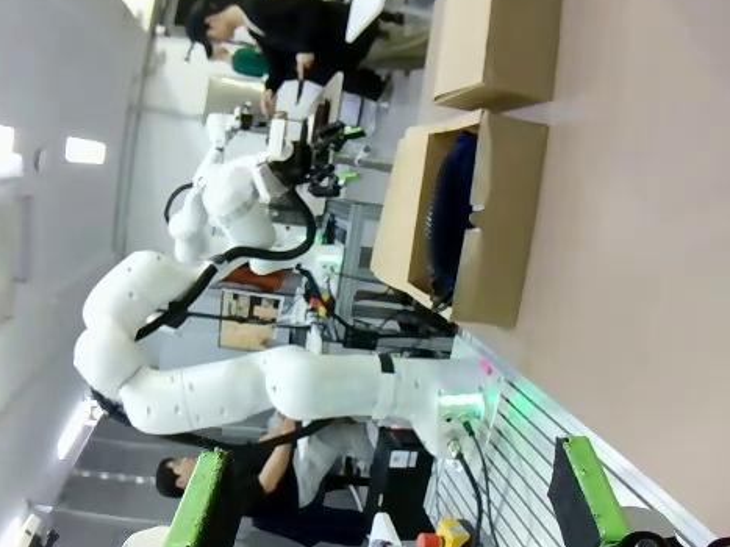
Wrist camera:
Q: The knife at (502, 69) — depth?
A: No knife in view, so I can't say.
Q: Distance of point (629, 546) relative to point (632, 224)?
A: approx 43 cm
Q: Depth estimate for the box at (500, 225), please.
A: Looks like 63 cm.
Q: Range to point (691, 207)?
A: Approximately 39 cm.
